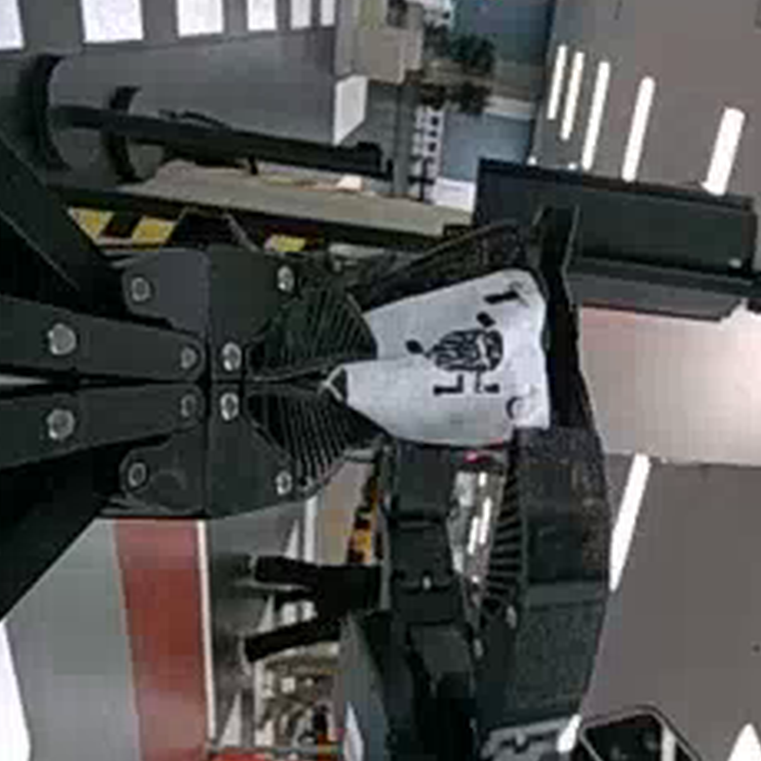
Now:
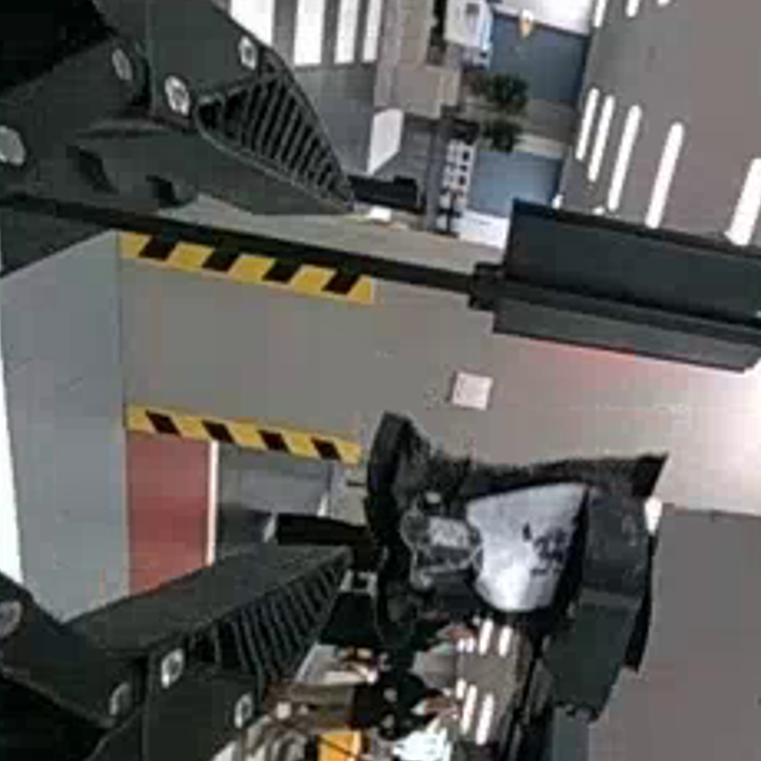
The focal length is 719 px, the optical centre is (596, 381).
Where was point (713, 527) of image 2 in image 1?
[701, 480]
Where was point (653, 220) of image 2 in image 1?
[628, 174]
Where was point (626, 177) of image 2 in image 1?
[600, 133]
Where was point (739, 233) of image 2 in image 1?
[714, 183]
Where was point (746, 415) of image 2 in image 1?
[727, 367]
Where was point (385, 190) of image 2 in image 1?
[350, 157]
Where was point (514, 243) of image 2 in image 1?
[482, 201]
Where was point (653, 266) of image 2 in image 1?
[626, 219]
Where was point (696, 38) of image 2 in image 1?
out of view
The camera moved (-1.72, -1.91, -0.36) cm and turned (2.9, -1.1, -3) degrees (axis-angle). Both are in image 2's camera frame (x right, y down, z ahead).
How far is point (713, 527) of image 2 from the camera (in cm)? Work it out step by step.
In image 1: (701, 480)
Lens distortion: small
Without the rotation = (701, 480) rotated by (-2.9, 1.1, 3) degrees = (710, 524)
Parallax in x = 710 − 713 = -3 px, too small to triangulate
Estimated depth ≈ 402.6 cm
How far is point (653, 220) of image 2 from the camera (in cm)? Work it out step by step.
In image 1: (628, 174)
Lens distortion: small
Without the rotation = (628, 174) rotated by (-2.9, 1.1, 3) degrees = (651, 215)
Parallax in y = 215 − 220 = -5 px, too small to triangulate
Estimated depth ≈ 658.0 cm
